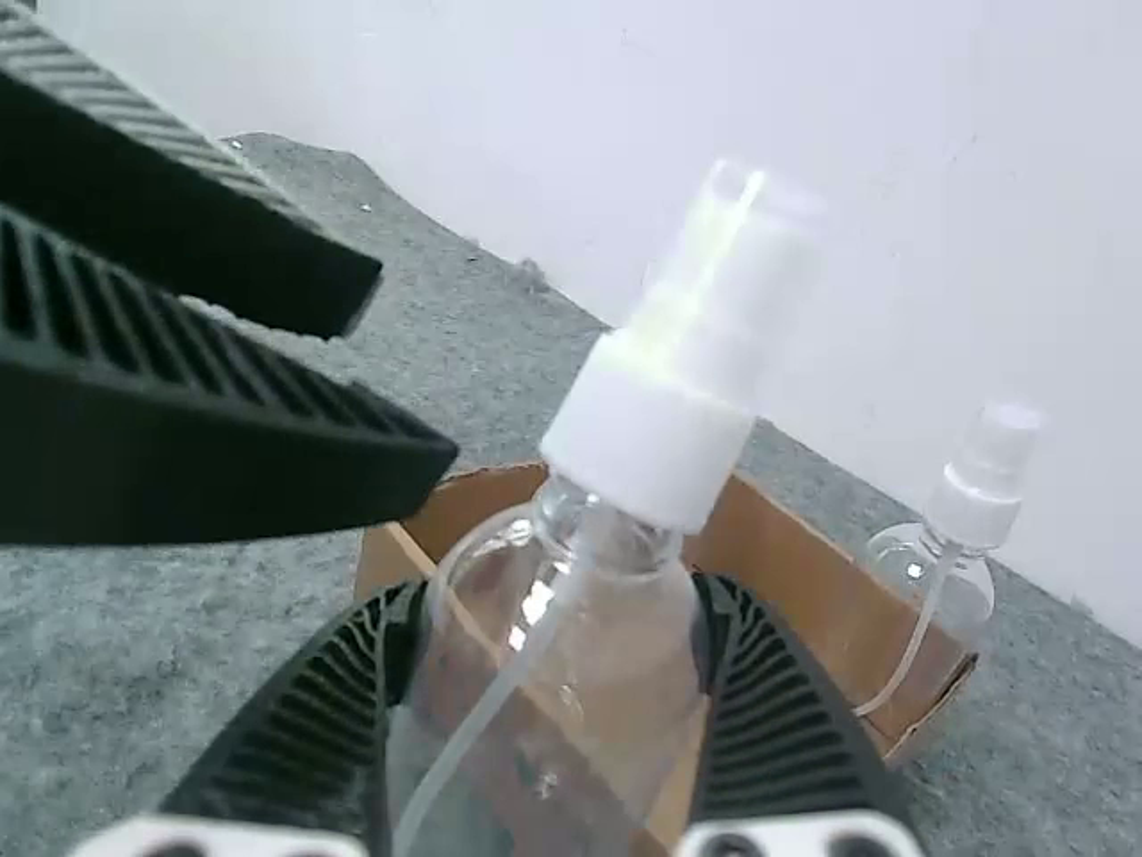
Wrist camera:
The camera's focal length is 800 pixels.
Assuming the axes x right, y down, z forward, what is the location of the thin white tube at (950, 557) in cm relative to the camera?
11.0, 3.9, 24.5
